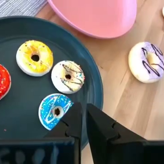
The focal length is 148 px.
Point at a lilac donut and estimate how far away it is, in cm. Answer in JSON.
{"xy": [148, 61], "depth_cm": 28.0}
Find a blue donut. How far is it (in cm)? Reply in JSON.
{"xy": [55, 110], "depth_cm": 20.0}
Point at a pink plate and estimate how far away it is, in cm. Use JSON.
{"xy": [98, 16], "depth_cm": 27.7}
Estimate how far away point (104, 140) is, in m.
0.065
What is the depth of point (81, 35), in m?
0.260
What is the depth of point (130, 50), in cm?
28.8
